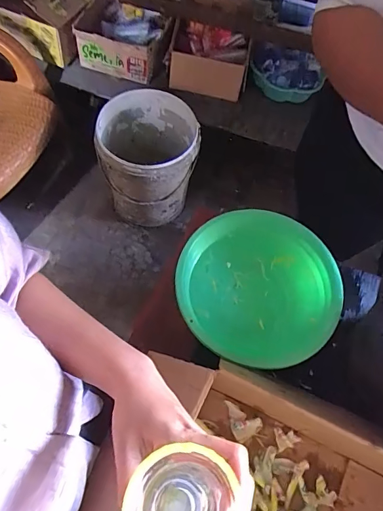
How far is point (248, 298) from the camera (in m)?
0.557
